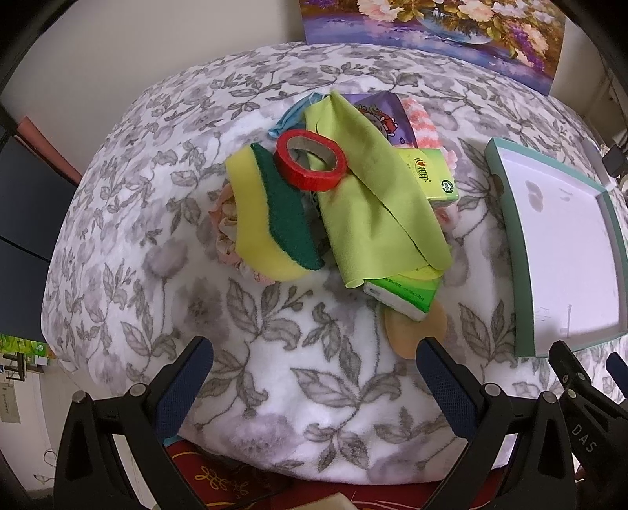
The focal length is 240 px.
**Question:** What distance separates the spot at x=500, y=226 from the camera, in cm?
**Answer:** I'd say 18.6 cm.

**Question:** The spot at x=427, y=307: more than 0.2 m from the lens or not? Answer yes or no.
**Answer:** No

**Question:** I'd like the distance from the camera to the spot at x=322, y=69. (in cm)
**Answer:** Somewhere near 29.5 cm.

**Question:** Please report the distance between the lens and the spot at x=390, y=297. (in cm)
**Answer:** Maybe 15.2 cm.

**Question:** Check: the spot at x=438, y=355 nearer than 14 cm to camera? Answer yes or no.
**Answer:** Yes

